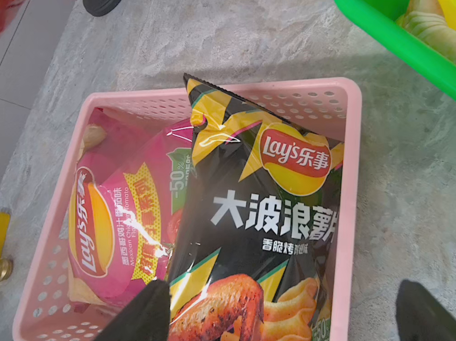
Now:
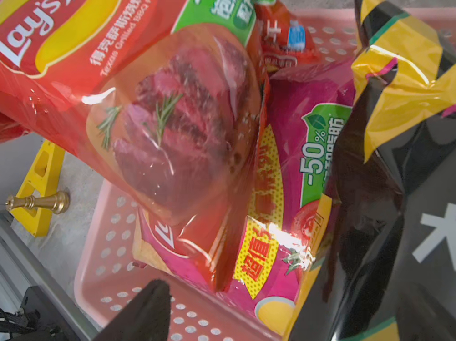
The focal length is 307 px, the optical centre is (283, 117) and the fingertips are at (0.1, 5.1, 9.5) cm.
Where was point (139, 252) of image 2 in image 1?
[72, 291]
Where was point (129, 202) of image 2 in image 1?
[64, 249]
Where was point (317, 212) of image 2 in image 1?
[176, 215]
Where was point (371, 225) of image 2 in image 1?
[191, 210]
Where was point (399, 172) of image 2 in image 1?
[204, 176]
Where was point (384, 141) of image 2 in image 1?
[199, 161]
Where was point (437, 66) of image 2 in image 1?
[223, 117]
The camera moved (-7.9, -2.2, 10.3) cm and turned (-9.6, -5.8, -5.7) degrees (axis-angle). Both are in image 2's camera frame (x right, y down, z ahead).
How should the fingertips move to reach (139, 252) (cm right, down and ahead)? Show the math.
Match in image 1: (72, 291)
Lens distortion: small, but non-square pixels can throw off triangulation
Depth by eye ≈ 28.0 cm
Right of the camera ≈ -13.1 cm
Down from the camera ≈ 11.5 cm
From the fingertips = (right, down, depth) − fingertips = (-13.1, 11.5, 28.0) − (0.1, 5.1, 9.5) = (-13.2, 6.4, 18.5) cm
If I closed now, would that point be between the fingertips? no
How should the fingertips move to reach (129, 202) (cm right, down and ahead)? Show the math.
Match in image 1: (64, 249)
Lens distortion: small, but non-square pixels can throw off triangulation
Depth by eye ≈ 29.4 cm
Right of the camera ≈ -14.7 cm
Down from the camera ≈ 7.5 cm
From the fingertips = (right, down, depth) − fingertips = (-14.7, 7.5, 29.4) − (0.1, 5.1, 9.5) = (-14.8, 2.4, 19.9) cm
If I closed now, would that point be between the fingertips? no
